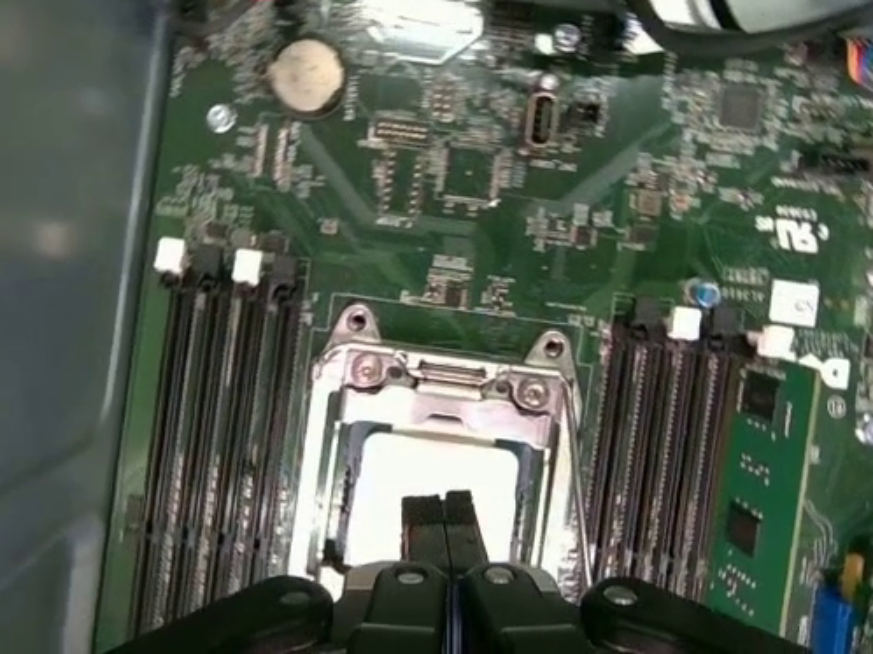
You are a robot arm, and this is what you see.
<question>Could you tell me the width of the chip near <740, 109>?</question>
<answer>About 1.2 centimeters</answer>
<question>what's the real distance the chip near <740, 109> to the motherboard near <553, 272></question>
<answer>About 7.1 centimeters</answer>
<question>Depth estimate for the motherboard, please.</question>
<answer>About 19.7 centimeters</answer>
